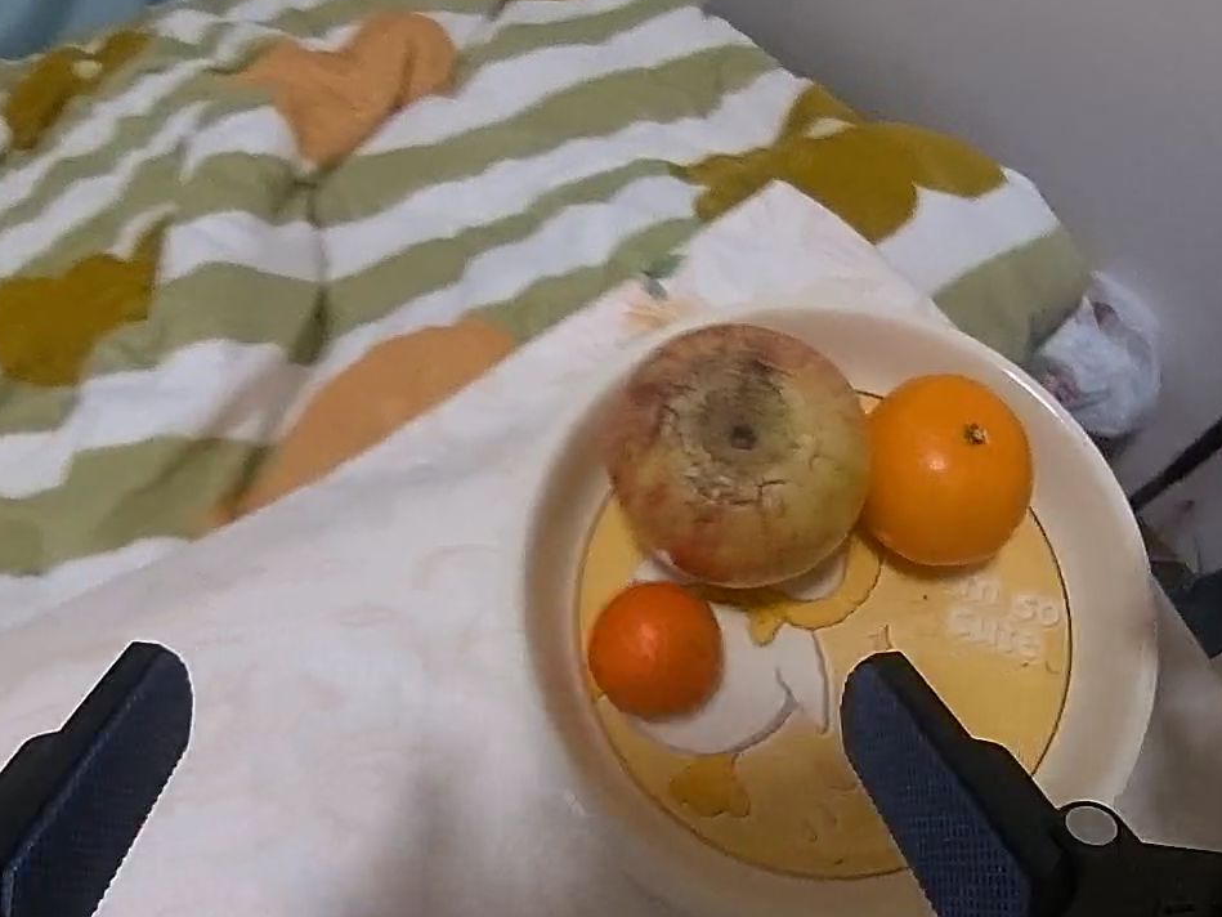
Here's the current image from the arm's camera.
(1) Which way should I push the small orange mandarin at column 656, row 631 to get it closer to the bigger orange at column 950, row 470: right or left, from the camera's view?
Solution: right
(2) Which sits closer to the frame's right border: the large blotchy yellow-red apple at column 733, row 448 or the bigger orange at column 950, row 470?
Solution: the bigger orange
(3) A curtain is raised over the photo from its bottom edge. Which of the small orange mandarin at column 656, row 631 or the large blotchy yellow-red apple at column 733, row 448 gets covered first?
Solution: the small orange mandarin
